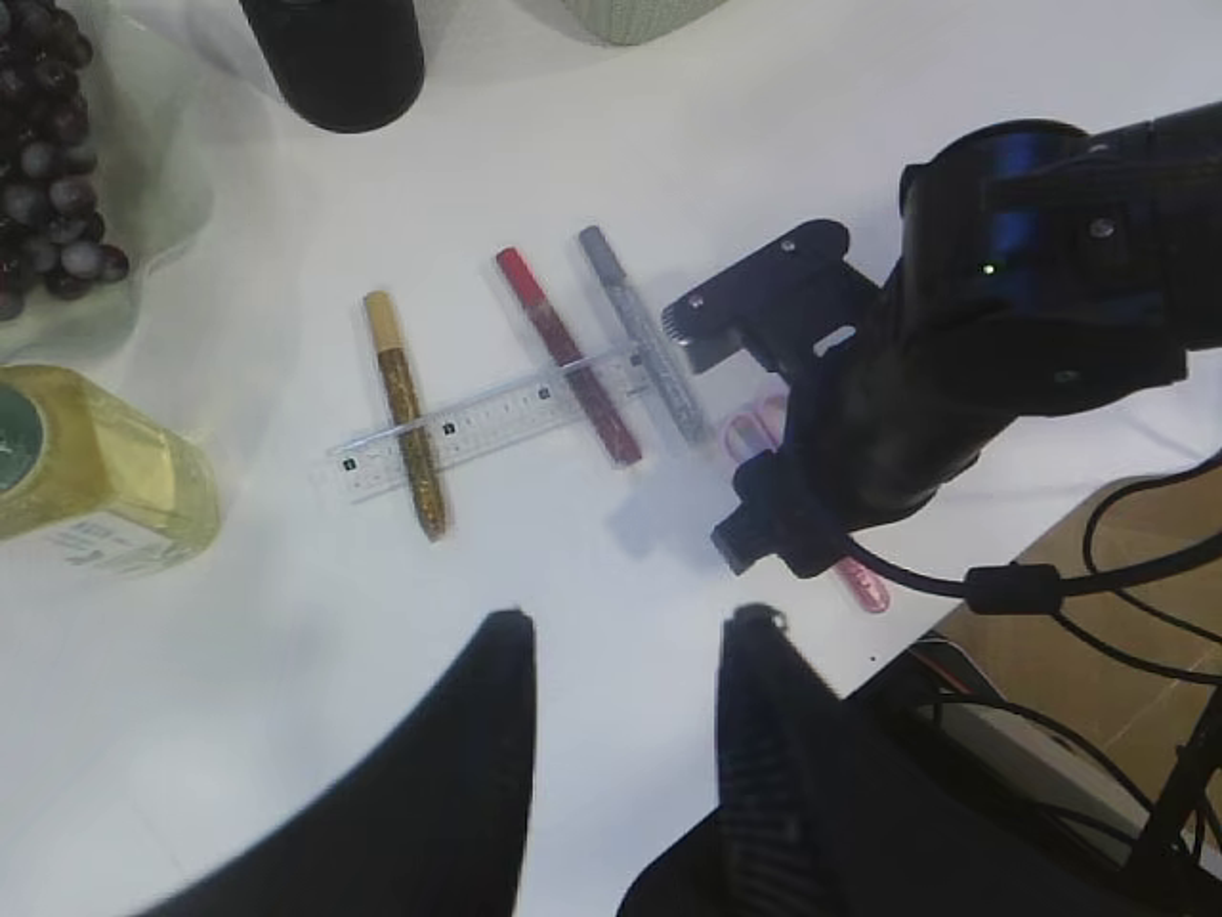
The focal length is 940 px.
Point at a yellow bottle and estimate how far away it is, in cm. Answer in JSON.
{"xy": [104, 491], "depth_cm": 33.3}
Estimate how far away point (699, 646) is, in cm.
45.8
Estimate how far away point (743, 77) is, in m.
0.533
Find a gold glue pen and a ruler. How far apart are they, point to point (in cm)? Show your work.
Gold glue pen: pixel (379, 306), depth ≈ 47.7 cm
Ruler: pixel (531, 405), depth ≈ 47.3 cm
Gap in the image plane ≈ 9.3 cm
Depth gap = 47.7 - 47.3 = 0.4 cm
Distance = √(gap in the image plane² + depth gap²) = √(9.3² + 0.4²) = 9.3 cm
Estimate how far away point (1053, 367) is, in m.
0.233
